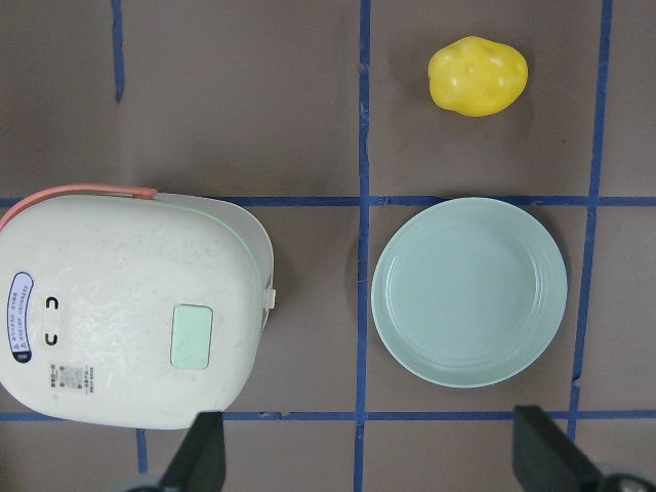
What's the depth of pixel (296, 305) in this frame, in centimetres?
Around 50.7 cm.

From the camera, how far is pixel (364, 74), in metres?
About 0.469 m from the camera.

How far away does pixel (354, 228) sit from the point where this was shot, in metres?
About 0.494 m.

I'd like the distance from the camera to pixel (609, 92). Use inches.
That's 18.6 in.

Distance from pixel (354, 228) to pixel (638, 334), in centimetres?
They're about 33.0 cm apart.

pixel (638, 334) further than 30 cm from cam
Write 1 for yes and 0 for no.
1

